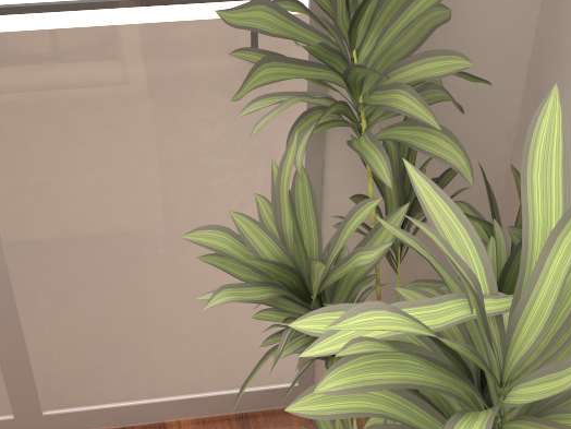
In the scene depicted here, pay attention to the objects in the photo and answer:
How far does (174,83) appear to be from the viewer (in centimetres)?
272

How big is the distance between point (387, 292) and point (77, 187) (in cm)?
111

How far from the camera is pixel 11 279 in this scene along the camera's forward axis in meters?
3.00

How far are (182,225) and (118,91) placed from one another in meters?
0.49

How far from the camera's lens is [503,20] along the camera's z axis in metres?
2.79

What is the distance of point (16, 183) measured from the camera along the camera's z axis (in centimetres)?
281

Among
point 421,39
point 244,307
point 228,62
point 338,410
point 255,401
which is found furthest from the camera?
point 255,401

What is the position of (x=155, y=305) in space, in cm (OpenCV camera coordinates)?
(-43, 30, 315)

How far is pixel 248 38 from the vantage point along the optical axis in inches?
106

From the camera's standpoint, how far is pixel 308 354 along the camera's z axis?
1251 millimetres

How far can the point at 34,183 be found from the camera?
282cm

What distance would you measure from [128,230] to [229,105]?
512 millimetres

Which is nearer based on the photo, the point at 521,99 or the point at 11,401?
the point at 521,99

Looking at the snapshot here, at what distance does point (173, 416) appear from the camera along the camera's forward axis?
11.4 feet

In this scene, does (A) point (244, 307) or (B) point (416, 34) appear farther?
(A) point (244, 307)

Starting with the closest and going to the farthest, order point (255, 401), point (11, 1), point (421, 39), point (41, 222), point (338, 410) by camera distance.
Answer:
point (338, 410) → point (421, 39) → point (11, 1) → point (41, 222) → point (255, 401)

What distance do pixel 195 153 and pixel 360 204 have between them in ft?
3.01

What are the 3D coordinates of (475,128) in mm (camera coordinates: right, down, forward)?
(575, -255, 2981)

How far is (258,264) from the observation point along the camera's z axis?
6.42 feet

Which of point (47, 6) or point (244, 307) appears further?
point (244, 307)

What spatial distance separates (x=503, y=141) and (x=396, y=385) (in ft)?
6.20

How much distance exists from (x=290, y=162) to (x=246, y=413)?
1.75m

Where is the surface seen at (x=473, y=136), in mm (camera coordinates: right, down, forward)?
(572, -230, 2998)
